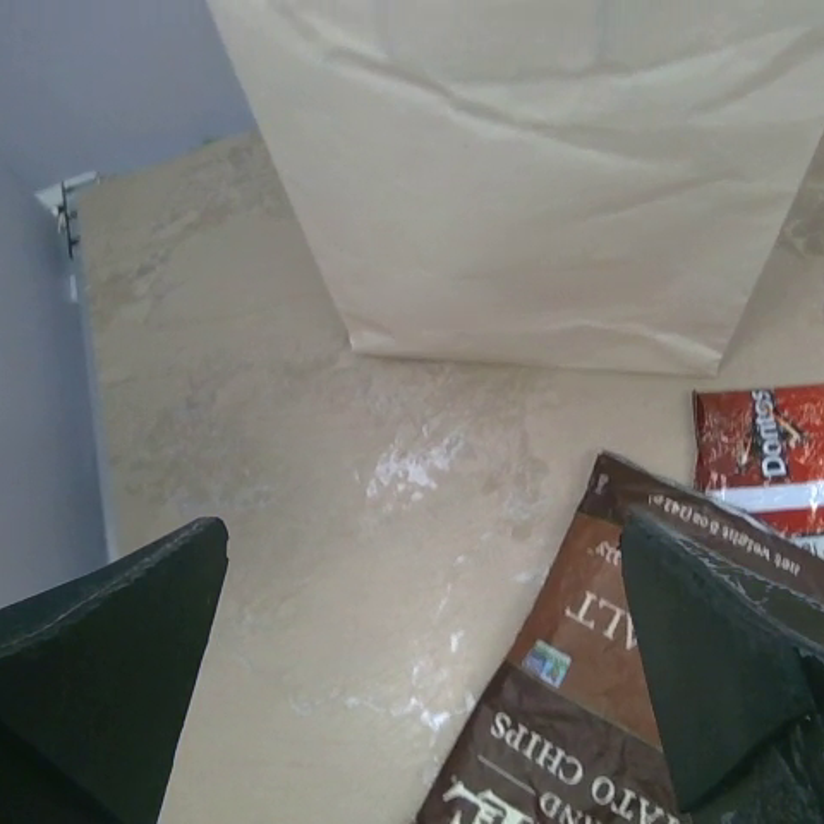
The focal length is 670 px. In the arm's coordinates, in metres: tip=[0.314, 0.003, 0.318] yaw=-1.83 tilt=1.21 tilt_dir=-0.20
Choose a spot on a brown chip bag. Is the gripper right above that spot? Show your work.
Brown chip bag: at (558, 745)
Where the gripper would land: (511, 626)
Error right in the picture ≈ 0.026 m
Error up in the picture ≈ -0.068 m
Picture right, in the arm's axes = (cos(yaw), sin(yaw)) = (cos(-1.83), sin(-1.83)) = (-0.256, -0.967)
Picture up, in the arm's axes = (-sin(yaw), cos(yaw)) = (0.967, -0.256)
Move = error right × picture right + error up × picture up = 0.026 × (-0.256, -0.967) + (-0.068) × (0.967, -0.256) = (-0.072, -0.008) m
Goal = tip + move = (0.314, 0.003) + (-0.072, -0.008) = (0.242, -0.005) m
Length of the move = √((-0.072)² + (-0.008)²) = 0.072 m
Lined up (within 0.02 m)? 0.072 ≥ 0.02, so no
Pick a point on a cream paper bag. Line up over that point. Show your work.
Cream paper bag: at (527, 181)
Where the gripper would land: (511, 626)
Error right in the picture ≈ 0.027 m
Error up in the picture ≈ 0.171 m
Picture right, in the arm's axes = (cos(yaw), sin(yaw)) = (cos(-1.83), sin(-1.83)) = (-0.256, -0.967)
Picture up, in the arm's axes = (-sin(yaw), cos(yaw)) = (0.967, -0.256)
Move = error right × picture right + error up × picture up = 0.027 × (-0.256, -0.967) + 0.171 × (0.967, -0.256) = (0.158, -0.070) m
Goal = tip + move = (0.314, 0.003) + (0.158, -0.070) = (0.472, -0.067) m
Length of the move = √(0.158² + (-0.070)²) = 0.173 m
Lined up before moving (within 0.02 m)? 0.173 ≥ 0.02, so no
